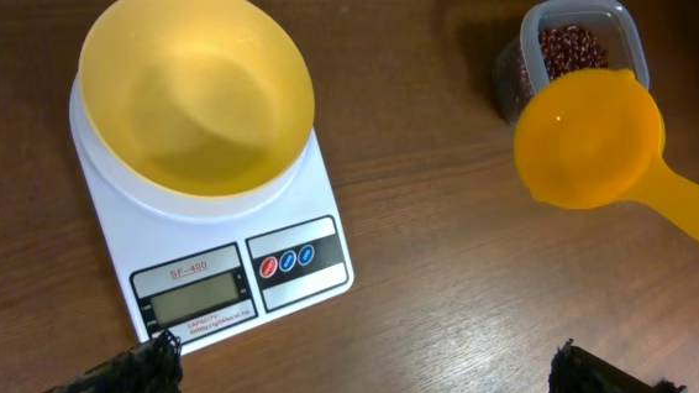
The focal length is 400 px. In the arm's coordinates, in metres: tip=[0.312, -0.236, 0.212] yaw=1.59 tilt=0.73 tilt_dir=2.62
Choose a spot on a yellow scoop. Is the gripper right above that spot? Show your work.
Yellow scoop: at (589, 135)
Where the gripper would land: (249, 310)
Gap right in the picture ≈ 0.130 m
Gap up in the picture ≈ 0.091 m
Picture right, in the arm's axes = (cos(yaw), sin(yaw)) = (cos(1.59), sin(1.59)) = (-0.019, 1.000)
Picture up, in the arm's axes = (-sin(yaw), cos(yaw)) = (-1.000, -0.019)
Move = gap right × picture right + gap up × picture up = 0.130 × (-0.019, 1.000) + 0.091 × (-1.000, -0.019) = (-0.093, 0.128) m
Goal = tip + move = (0.312, -0.236) + (-0.093, 0.128) = (0.219, -0.108) m
Distance to move = √((-0.093)² + 0.128²) = 0.158 m
Lined up (within 0.02 m)? 0.158 ≥ 0.02, so no
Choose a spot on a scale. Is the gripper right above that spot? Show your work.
Scale: at (230, 261)
Where the gripper would land: (249, 310)
Gap right in the picture ≈ -0.015 m
Gap up in the picture ≈ 0.033 m
Picture right, in the arm's axes = (cos(yaw), sin(yaw)) = (cos(1.59), sin(1.59)) = (-0.019, 1.000)
Picture up, in the arm's axes = (-sin(yaw), cos(yaw)) = (-1.000, -0.019)
Move = gap right × picture right + gap up × picture up = -0.015 × (-0.019, 1.000) + 0.033 × (-1.000, -0.019) = (-0.033, -0.016) m
Goal = tip + move = (0.312, -0.236) + (-0.033, -0.016) = (0.279, -0.252) m
Distance to move = √((-0.033)² + (-0.016)²) = 0.037 m
Lined up (within 0.02 m)? 0.037 ≥ 0.02, so no
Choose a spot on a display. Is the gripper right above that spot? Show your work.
Display: at (203, 295)
Where the gripper would land: (249, 310)
Gap right in the picture ≈ -0.031 m
Gap up in the picture ≈ 0.010 m
Picture right, in the arm's axes = (cos(yaw), sin(yaw)) = (cos(1.59), sin(1.59)) = (-0.019, 1.000)
Picture up, in the arm's axes = (-sin(yaw), cos(yaw)) = (-1.000, -0.019)
Move = gap right × picture right + gap up × picture up = -0.031 × (-0.019, 1.000) + 0.010 × (-1.000, -0.019) = (-0.009, -0.031) m
Goal = tip + move = (0.312, -0.236) + (-0.009, -0.031) = (0.303, -0.267) m
Distance to move = √((-0.009)² + (-0.031)²) = 0.032 m
Lined up (within 0.02 m)? 0.032 ≥ 0.02, so no
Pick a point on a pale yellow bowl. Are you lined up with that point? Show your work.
Pale yellow bowl: at (196, 93)
Where the gripper would land: (249, 310)
Gap right in the picture ≈ -0.044 m
Gap up in the picture ≈ 0.139 m
Picture right, in the arm's axes = (cos(yaw), sin(yaw)) = (cos(1.59), sin(1.59)) = (-0.019, 1.000)
Picture up, in the arm's axes = (-sin(yaw), cos(yaw)) = (-1.000, -0.019)
Move = gap right × picture right + gap up × picture up = -0.044 × (-0.019, 1.000) + 0.139 × (-1.000, -0.019) = (-0.138, -0.047) m
Goal = tip + move = (0.312, -0.236) + (-0.138, -0.047) = (0.174, -0.283) m
Distance to move = √((-0.138)² + (-0.047)²) = 0.146 m
Lined up (within 0.02 m)? 0.146 ≥ 0.02, so no
